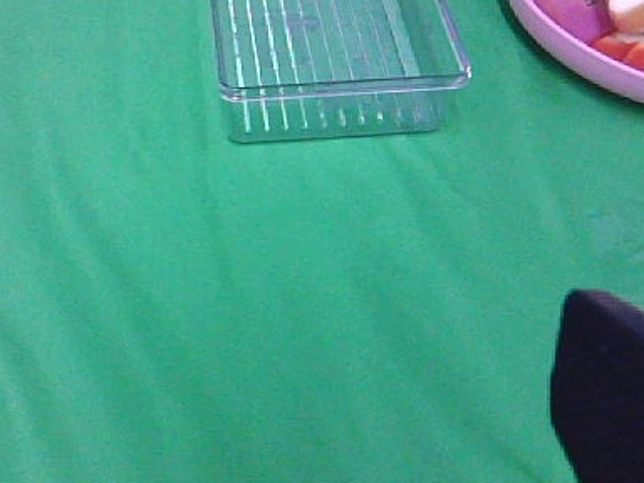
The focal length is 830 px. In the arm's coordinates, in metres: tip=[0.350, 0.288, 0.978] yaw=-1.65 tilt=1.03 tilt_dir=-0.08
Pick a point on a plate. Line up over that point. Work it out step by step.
Plate: pixel (539, 19)
Where the gripper would land: below the image
Offset right in the image ≈ 0.188 m
Offset up in the image ≈ 0.306 m
Image right, in the arm's axes = (cos(yaw), sin(yaw)) = (cos(-1.65), sin(-1.65)) = (-0.079, -0.997)
Image up, in the arm's axes = (-sin(yaw), cos(yaw)) = (0.997, -0.079)
Move = offset right * image right + offset up * image up = 0.188 * (-0.079, -0.997) + 0.306 * (0.997, -0.079) = (0.290, -0.212) m
Target = tip + move = (0.350, 0.288) + (0.290, -0.212) = (0.640, 0.076) m
Length of the move = sqrt(0.290^2 + (-0.212)^2) = 0.359 m
Lined up to begin with (within 0.02 m)? 0.359 >= 0.02, so no
